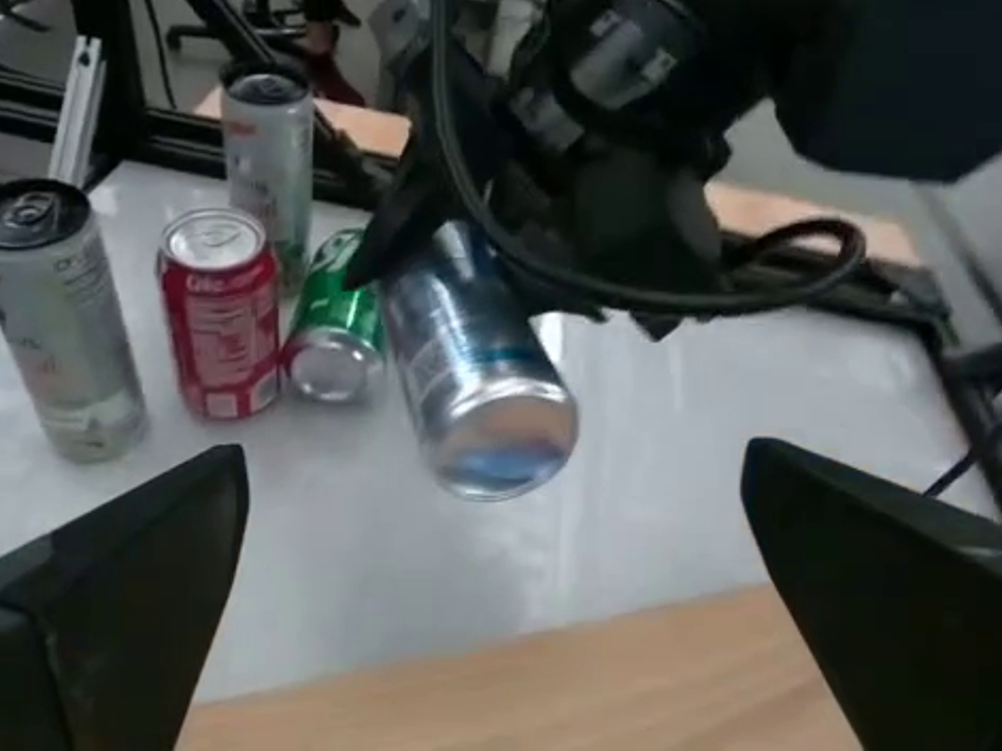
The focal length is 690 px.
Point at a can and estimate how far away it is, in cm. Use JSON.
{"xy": [28, 220], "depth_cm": 31.4}
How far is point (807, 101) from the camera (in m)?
0.181
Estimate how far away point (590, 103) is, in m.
0.224
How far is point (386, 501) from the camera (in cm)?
41.4
